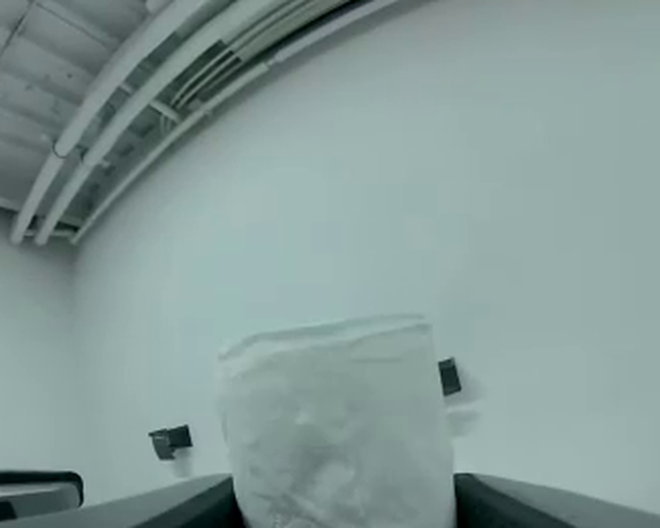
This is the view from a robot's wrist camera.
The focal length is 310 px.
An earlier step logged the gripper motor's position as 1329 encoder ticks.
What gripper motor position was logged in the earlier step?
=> The logged gripper motor position was 1329 encoder ticks.
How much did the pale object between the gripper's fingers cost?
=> The photo can't show what it cost.
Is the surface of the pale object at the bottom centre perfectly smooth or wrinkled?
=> Wrinkled
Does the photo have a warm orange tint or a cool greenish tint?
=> A cool greenish tint
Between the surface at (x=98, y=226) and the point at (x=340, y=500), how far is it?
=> 2.511 m
